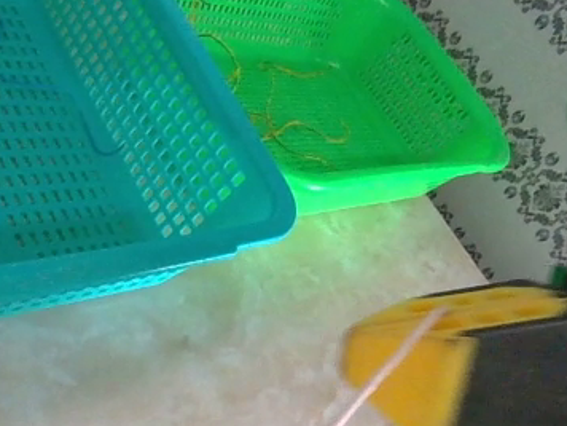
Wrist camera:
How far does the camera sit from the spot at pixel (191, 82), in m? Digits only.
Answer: 0.412
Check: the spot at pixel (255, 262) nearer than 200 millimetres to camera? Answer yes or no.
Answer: no
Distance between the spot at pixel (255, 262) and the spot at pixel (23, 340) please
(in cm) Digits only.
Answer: 19.4
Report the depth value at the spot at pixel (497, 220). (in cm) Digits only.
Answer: 73.6
